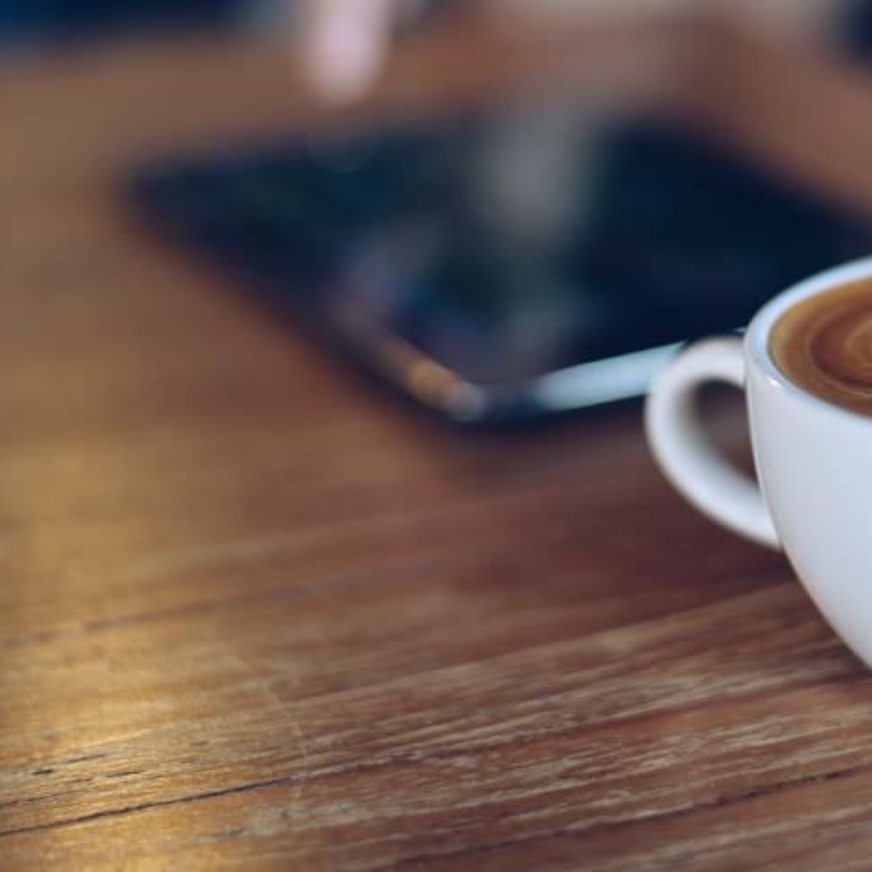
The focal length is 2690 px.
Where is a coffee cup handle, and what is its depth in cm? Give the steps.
Location: (694, 444)
Edges: (678, 353), (733, 533)
Size in pixels = sqrt((733 - 678)**2 + (533 - 353)**2) = 188 px
True size ~ 3.3 cm
Distance from the camera = focal length * true size / size in pixels = 2690 * 3.3 / 188 = 47.2 cm
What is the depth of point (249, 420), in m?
0.574
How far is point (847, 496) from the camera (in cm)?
41.9
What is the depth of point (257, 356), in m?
0.612
